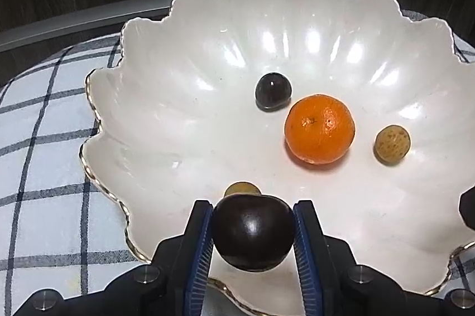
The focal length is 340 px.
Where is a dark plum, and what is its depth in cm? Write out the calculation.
Pixel: (254, 233)
Endpoints: (213, 210), (290, 250)
Apparent size = sqrt((290 - 213)^2 + (250 - 210)^2) = 87 px
Actual size ≈ 2.9 cm
Distance = focal length * actual size / apparent size = 340 * 2.9 / 87 = 11.3 cm
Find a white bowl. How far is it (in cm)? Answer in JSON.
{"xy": [368, 57], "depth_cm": 29.1}
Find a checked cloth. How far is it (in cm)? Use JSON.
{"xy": [22, 168], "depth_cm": 23.2}
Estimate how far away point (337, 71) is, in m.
0.297
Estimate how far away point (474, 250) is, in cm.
19.1
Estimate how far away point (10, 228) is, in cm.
19.8
